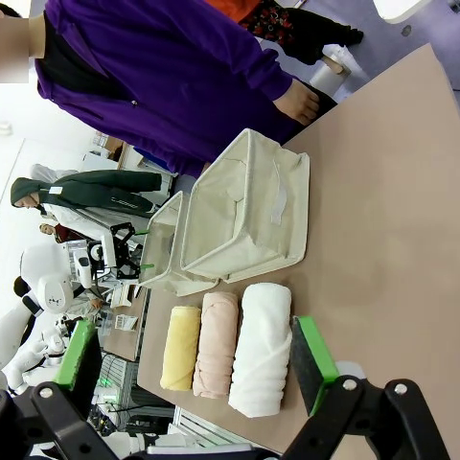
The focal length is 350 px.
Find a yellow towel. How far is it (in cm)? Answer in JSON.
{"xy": [178, 358], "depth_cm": 80.3}
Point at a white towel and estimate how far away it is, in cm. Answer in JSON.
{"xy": [264, 345], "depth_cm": 50.4}
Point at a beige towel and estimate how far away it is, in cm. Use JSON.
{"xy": [218, 315], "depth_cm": 67.1}
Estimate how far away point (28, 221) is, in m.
5.32
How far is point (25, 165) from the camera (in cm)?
520.7
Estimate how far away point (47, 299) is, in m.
0.82
